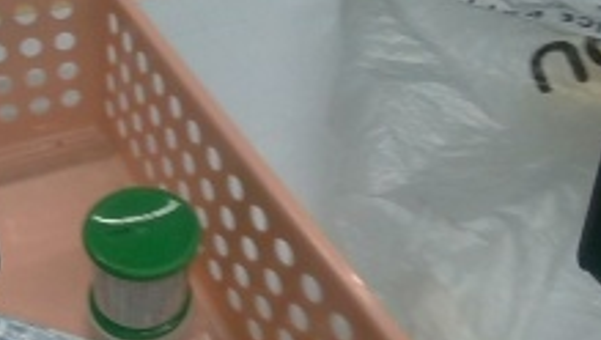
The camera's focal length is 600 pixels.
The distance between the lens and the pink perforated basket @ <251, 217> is 196 millimeters.
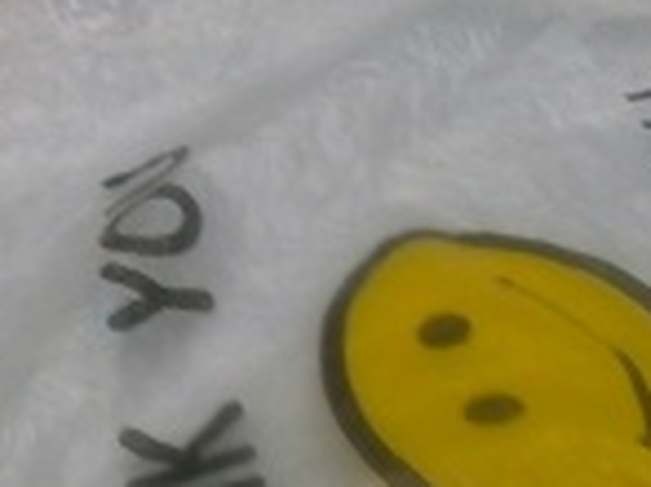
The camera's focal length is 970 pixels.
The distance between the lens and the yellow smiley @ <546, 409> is 208 millimeters.
